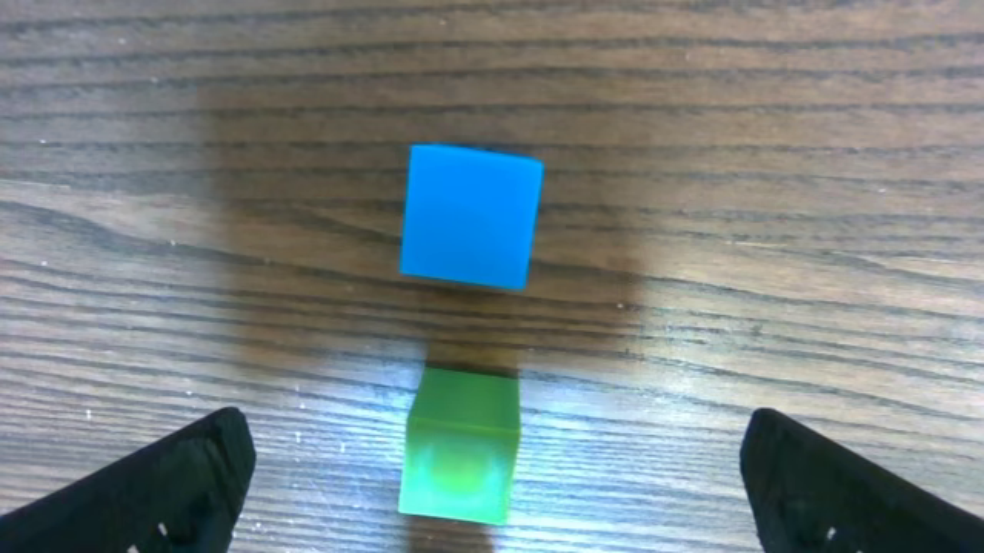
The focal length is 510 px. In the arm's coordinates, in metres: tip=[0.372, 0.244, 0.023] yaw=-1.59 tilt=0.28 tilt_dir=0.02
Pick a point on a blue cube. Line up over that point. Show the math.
Blue cube: at (472, 215)
Spot straight below the gripper: (493, 380)
Offset right in the picture: about -0.005 m
Offset up in the picture: about 0.043 m
Picture right, in the arm's axes = (cos(yaw), sin(yaw)) = (cos(-1.59), sin(-1.59)) = (-0.019, -1.000)
Picture up, in the arm's axes = (-sin(yaw), cos(yaw)) = (1.000, -0.019)
Move = offset right * picture right + offset up * picture up = -0.005 * (-0.019, -1.000) + 0.043 * (1.000, -0.019) = (0.043, 0.004) m
Target = tip + move = (0.372, 0.244) + (0.043, 0.004) = (0.415, 0.248) m
Length of the move = sqrt(0.043^2 + 0.004^2) = 0.043 m
Lined up to begin with (within 0.02 m)? 0.043 >= 0.02, so no
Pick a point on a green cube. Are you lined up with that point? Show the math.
Green cube: at (460, 446)
Spot straight below the gripper: (493, 380)
Offset right in the picture: about -0.007 m
Offset up in the picture: about -0.009 m
Picture right, in the arm's axes = (cos(yaw), sin(yaw)) = (cos(-1.59), sin(-1.59)) = (-0.019, -1.000)
Picture up, in the arm's axes = (-sin(yaw), cos(yaw)) = (1.000, -0.019)
Move = offset right * picture right + offset up * picture up = -0.007 * (-0.019, -1.000) + (-0.009) * (1.000, -0.019) = (-0.009, 0.007) m
Target = tip + move = (0.372, 0.244) + (-0.009, 0.007) = (0.363, 0.251) m
Length of the move = sqrt((-0.009)^2 + 0.007^2) = 0.011 m
Lined up (within 0.02 m)? 0.011 < 0.02, so yes
